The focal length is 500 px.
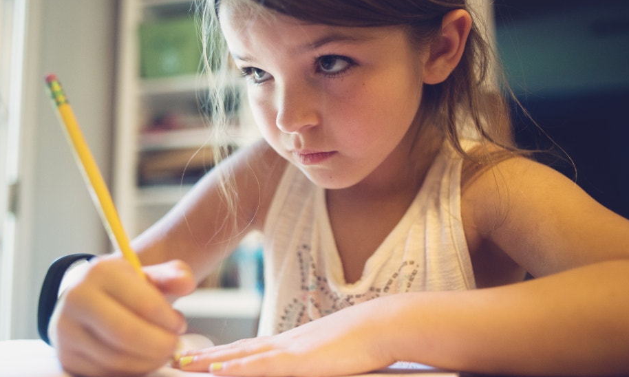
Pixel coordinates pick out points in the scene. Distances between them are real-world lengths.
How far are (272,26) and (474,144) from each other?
32 cm

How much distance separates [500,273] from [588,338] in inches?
11.9

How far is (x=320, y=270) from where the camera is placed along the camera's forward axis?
66 centimetres

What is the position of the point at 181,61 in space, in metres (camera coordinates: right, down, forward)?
(-0.47, -0.45, 1.75)

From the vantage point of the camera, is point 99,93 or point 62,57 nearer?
point 62,57

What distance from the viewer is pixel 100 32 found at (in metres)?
1.67

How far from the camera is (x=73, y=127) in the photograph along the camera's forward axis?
0.32m

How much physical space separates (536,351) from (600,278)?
3.2 inches

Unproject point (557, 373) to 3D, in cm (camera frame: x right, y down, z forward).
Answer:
(17, 13, 34)

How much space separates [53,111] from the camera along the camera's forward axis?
1348 millimetres

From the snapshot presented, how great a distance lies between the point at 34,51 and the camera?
49.3 inches

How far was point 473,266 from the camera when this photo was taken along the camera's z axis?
0.61 metres

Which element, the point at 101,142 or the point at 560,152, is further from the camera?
the point at 101,142

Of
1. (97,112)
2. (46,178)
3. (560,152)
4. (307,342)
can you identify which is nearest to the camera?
(307,342)

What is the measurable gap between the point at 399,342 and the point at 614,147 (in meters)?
0.61

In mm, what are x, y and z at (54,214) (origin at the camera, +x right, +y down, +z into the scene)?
(-733, 73, 1401)

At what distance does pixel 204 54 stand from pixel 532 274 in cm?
47

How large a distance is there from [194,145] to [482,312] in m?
1.49

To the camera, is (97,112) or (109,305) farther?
(97,112)

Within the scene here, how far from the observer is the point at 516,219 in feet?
1.68

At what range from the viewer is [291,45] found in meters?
0.45

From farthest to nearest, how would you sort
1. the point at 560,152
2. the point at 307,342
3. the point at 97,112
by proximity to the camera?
the point at 97,112, the point at 560,152, the point at 307,342

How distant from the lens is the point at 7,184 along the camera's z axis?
1237 mm
